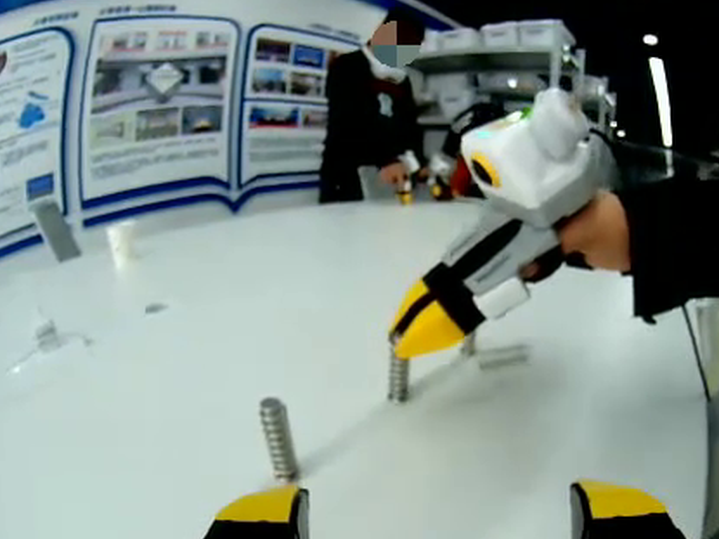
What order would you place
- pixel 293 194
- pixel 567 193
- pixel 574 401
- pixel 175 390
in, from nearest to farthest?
pixel 567 193 → pixel 574 401 → pixel 175 390 → pixel 293 194

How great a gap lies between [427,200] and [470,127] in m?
1.06

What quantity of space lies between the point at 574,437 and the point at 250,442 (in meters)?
0.23

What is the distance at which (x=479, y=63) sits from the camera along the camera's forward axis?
2.44m

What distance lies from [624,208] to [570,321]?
245 millimetres

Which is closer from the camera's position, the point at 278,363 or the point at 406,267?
the point at 278,363

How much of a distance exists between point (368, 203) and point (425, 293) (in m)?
1.16

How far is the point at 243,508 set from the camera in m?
0.09

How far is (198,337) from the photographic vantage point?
37.6 centimetres

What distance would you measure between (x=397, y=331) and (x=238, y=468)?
0.15 metres

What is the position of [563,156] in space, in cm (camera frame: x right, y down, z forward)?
(11.5, -7.0, 18.5)

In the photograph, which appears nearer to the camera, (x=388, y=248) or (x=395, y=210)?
(x=388, y=248)

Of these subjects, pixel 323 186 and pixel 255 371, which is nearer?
pixel 255 371

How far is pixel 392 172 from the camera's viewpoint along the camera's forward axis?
4.671ft

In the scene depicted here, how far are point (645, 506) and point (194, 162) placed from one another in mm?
2322

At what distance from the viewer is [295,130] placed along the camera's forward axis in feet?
7.84

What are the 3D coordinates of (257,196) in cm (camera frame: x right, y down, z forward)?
(-68.7, -48.8, 235.4)

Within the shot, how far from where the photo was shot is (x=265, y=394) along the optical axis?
28.2 centimetres

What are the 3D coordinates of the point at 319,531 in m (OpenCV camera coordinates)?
(-0.028, 0.138, 0.161)

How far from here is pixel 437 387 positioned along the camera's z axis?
0.29 meters

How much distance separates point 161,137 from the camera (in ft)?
5.90

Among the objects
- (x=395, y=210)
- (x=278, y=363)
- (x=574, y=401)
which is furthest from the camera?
(x=395, y=210)

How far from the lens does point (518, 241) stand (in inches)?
8.64
